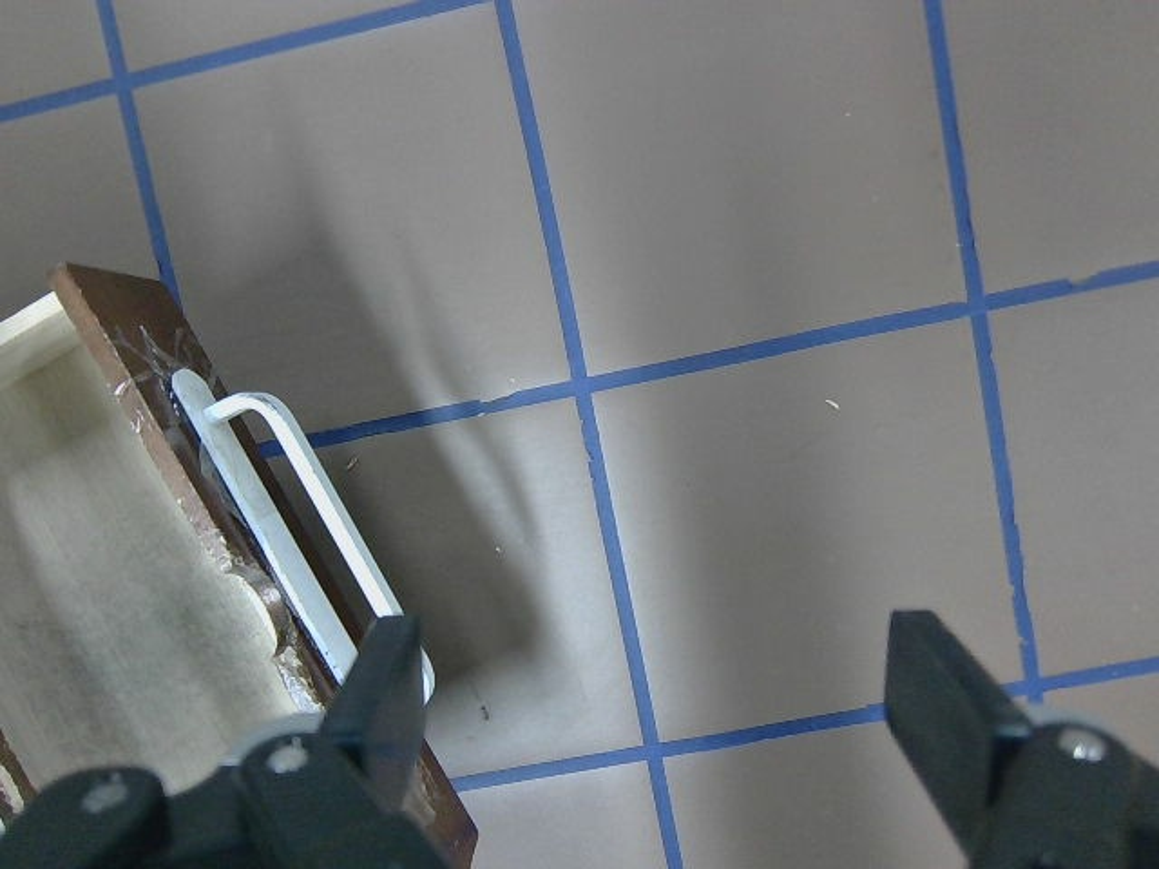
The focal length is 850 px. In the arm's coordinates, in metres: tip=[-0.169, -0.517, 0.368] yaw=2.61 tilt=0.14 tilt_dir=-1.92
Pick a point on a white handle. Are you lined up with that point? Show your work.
White handle: at (210, 415)
Spot straight below the gripper: (643, 454)
Error right in the picture ≈ -0.190 m
Error up in the picture ≈ 0.035 m
Picture right, in the arm's axes = (cos(yaw), sin(yaw)) = (cos(2.61), sin(2.61)) = (-0.862, 0.507)
Picture up, in the arm's axes = (-sin(yaw), cos(yaw)) = (-0.507, -0.862)
Move = error right · picture right + error up · picture up = -0.190 · (-0.862, 0.507) + 0.035 · (-0.507, -0.862) = (0.146, -0.127) m
Target = tip + move = (-0.169, -0.517) + (0.146, -0.127) = (-0.023, -0.644) m
Length of the move = √(0.146² + (-0.127)²) = 0.194 m
Lined up (within 0.02 m)? 0.194 ≥ 0.02, so no
